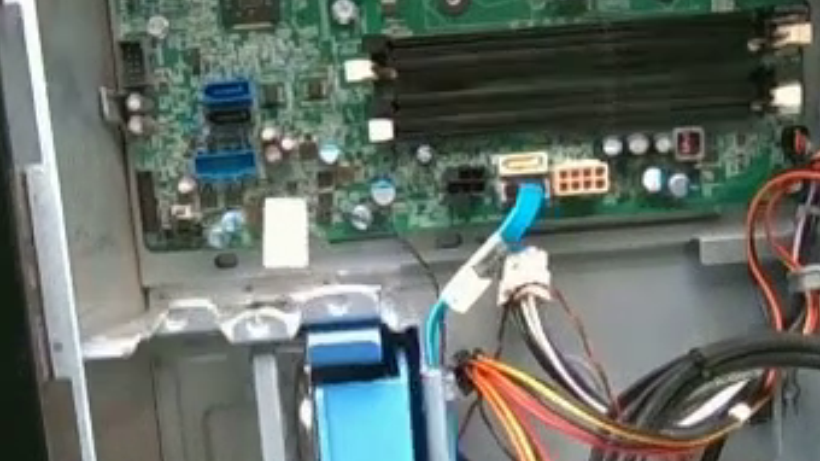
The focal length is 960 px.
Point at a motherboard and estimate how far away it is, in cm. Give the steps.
Position in the image: (396, 1)
Edges: (114, 16), (799, 9)
Apparent size = sqrt((799 - 114)**2 + (16 - 9)**2) = 685 px
True size ~ 24.6 cm
Distance from the camera = focal length * true size / apparent size = 960 * 24.6 / 685 = 34.5 cm
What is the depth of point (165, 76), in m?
0.35
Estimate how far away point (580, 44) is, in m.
0.35
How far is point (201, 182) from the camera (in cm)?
35.2
